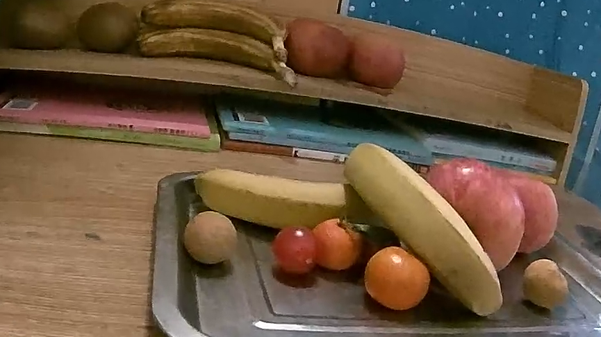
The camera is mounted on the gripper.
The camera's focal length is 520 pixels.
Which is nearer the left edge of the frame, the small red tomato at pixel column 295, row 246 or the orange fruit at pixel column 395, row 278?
the small red tomato
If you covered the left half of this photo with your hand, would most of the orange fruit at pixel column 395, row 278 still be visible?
yes
